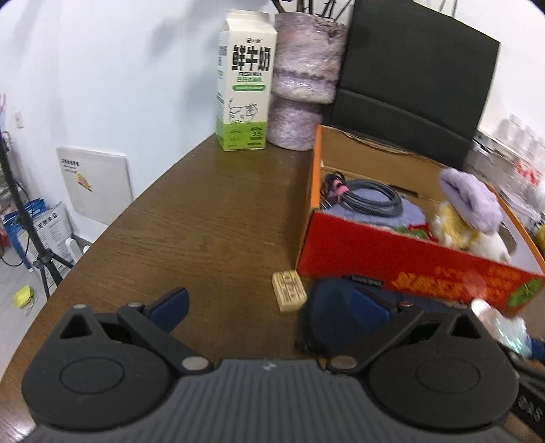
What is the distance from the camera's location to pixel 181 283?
19.8cm

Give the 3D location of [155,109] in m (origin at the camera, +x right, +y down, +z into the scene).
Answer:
(-0.295, -0.300, 0.556)

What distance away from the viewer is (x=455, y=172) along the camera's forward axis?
0.821 ft

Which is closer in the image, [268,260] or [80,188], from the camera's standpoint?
[268,260]

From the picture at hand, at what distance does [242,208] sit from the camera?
284 mm

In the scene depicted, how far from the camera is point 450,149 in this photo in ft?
1.116

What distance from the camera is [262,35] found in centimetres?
28.9

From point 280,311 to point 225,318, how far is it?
4.3 cm

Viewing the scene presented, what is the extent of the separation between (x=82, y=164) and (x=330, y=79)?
2.814 feet

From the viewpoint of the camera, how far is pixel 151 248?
0.222 meters

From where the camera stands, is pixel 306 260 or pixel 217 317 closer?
pixel 217 317

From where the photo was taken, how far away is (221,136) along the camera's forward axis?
38.8cm

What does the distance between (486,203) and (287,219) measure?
0.234m

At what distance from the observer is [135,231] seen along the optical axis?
235 millimetres

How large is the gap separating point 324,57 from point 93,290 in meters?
0.414

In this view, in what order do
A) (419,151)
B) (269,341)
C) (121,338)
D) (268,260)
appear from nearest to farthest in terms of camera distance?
(121,338) < (269,341) < (268,260) < (419,151)

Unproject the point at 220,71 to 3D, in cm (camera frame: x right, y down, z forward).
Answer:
(-7.6, -23.8, 33.3)

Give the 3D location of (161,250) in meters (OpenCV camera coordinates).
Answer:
(-0.102, 0.022, 0.221)

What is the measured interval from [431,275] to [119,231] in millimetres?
303

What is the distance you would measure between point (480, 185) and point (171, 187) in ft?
1.272

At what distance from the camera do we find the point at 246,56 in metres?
0.304

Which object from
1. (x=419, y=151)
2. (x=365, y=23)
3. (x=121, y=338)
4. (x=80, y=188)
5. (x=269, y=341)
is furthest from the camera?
(x=80, y=188)

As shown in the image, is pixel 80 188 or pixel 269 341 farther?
pixel 80 188
